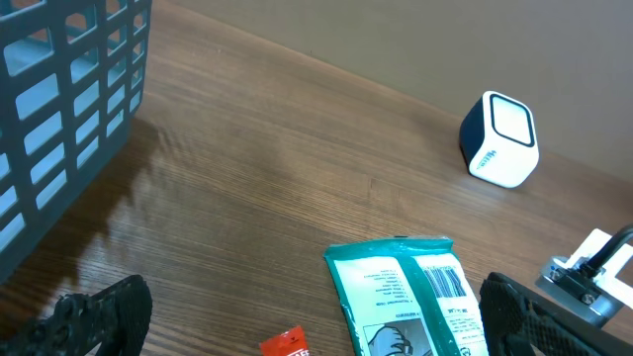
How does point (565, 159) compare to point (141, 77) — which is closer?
point (141, 77)

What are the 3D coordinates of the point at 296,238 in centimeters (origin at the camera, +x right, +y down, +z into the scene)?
(-1.9, 5.4, 28.7)

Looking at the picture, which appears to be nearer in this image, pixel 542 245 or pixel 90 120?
pixel 90 120

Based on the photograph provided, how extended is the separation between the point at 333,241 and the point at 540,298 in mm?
227

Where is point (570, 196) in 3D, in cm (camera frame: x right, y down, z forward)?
(41.9, 2.9, 52.7)

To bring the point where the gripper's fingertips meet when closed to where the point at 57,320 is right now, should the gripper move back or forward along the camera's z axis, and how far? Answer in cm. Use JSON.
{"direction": "back", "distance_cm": 2.9}

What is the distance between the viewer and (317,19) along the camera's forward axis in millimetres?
542

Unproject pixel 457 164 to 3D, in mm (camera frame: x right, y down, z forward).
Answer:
(209, -21, 478)

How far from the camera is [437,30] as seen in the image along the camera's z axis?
526 millimetres

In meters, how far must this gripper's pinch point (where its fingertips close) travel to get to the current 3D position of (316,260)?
0.187

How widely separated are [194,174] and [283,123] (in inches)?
5.70

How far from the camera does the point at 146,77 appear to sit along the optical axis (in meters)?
0.380

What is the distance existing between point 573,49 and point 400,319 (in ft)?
1.776

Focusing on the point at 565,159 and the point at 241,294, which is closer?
the point at 241,294

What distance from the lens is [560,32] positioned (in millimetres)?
502

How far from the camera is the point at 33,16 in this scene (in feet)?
0.419

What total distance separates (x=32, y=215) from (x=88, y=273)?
5.4cm

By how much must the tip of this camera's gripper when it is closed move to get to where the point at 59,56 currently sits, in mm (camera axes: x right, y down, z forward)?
(-122, -92, 56)

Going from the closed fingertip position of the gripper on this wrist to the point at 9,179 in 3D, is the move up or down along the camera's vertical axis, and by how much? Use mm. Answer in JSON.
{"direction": "up", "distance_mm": 33}

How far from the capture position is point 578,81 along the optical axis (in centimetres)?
54.7

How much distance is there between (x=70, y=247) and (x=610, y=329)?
0.506m

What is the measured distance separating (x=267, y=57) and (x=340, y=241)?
0.352 m

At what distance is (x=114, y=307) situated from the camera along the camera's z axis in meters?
0.076

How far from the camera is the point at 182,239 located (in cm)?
25.1

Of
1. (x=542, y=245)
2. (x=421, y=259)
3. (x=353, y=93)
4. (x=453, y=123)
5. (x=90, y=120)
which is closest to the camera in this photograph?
(x=90, y=120)

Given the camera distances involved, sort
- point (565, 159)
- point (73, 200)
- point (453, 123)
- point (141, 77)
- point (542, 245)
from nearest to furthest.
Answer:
point (73, 200)
point (141, 77)
point (542, 245)
point (453, 123)
point (565, 159)

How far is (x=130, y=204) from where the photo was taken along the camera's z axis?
0.257m
